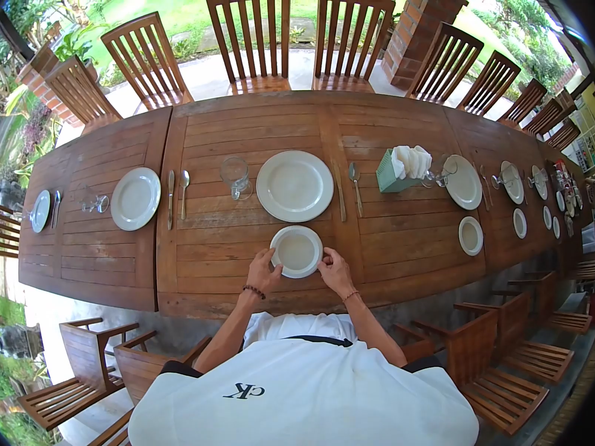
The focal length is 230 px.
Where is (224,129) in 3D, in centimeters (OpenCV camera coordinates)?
(-24.8, -32.3, 71.9)

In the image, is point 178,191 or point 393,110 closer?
point 178,191

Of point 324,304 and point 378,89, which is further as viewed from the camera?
point 378,89

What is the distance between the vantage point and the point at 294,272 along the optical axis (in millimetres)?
615

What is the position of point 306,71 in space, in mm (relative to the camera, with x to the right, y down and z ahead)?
(106, -1351, 1724)

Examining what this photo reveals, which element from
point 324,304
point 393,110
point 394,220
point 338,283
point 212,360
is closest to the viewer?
point 212,360

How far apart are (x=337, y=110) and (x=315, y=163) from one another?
268 millimetres

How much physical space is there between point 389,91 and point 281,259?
6.262 feet

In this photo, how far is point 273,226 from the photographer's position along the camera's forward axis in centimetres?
66.0

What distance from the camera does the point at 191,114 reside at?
2.402 feet

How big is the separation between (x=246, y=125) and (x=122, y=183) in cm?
49.1

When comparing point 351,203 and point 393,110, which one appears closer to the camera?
point 351,203

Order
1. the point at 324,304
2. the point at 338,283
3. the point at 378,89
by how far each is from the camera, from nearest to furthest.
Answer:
the point at 338,283
the point at 324,304
the point at 378,89

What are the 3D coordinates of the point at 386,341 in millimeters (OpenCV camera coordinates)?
(192, 249, 412)

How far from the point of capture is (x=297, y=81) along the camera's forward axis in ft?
5.733

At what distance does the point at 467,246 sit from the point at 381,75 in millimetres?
1845

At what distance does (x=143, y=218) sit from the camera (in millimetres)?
615

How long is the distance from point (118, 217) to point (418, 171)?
0.946 meters

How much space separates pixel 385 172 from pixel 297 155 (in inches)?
10.76

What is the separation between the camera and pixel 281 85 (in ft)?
3.900

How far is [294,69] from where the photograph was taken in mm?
1803

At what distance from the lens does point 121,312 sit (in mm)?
1206

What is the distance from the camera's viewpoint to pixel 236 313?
1.468 feet
